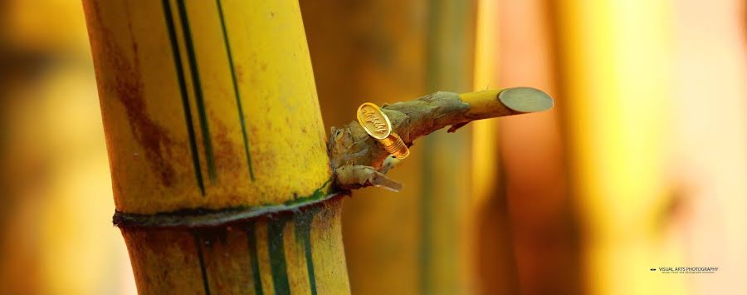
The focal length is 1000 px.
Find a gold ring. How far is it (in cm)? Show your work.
Position in the image: (381, 130)
Edge pixels: (360, 105), (406, 157)
Size in the image = sqrt((406 - 360)^2 + (157 - 105)^2) = 69 px
Actual size: about 2.4 cm
Distance = focal length * actual size / size in the image = 1000 * 2.4 / 69 = 34.8 cm
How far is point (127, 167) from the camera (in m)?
0.329
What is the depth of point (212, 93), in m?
0.318
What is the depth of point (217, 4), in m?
0.318
